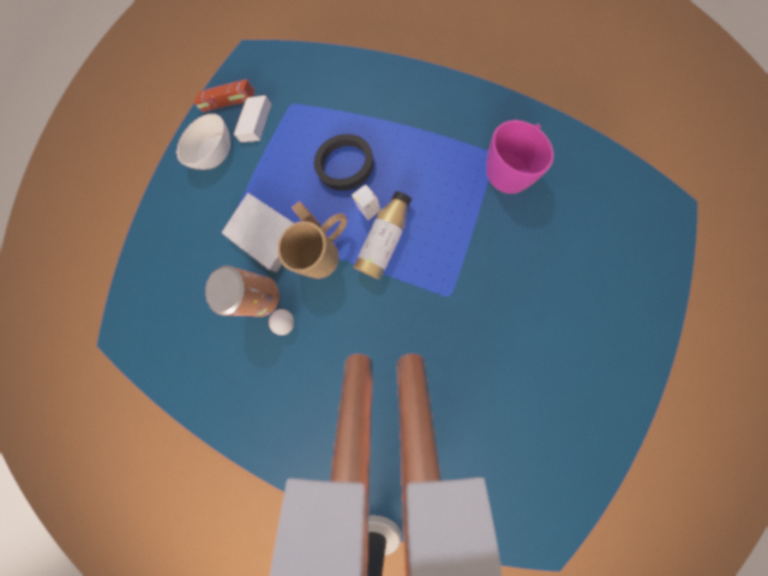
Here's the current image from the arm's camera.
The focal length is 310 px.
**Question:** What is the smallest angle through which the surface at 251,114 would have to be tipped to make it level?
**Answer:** 1 deg

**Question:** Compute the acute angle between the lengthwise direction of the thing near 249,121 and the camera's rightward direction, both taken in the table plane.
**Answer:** 83 deg

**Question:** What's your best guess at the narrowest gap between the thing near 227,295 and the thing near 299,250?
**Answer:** 5 cm

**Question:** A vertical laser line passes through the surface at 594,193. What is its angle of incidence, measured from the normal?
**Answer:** 0 deg

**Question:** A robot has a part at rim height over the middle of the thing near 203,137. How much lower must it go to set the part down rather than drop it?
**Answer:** 5 cm

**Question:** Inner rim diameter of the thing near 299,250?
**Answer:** 6 cm

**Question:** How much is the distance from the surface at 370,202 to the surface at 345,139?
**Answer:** 15 cm

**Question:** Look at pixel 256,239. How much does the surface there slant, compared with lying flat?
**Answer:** 0 deg

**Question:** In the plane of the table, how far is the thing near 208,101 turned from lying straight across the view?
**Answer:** 3 deg

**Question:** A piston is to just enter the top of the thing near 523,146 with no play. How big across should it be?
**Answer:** 9 cm

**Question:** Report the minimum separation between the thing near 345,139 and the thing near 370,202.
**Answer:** 3 cm

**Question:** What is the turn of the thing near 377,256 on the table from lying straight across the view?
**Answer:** 65 deg

